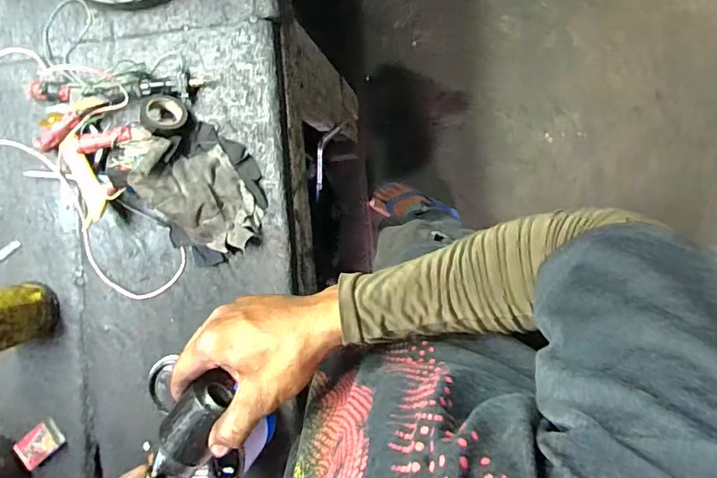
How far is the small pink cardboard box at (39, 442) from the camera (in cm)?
64.2
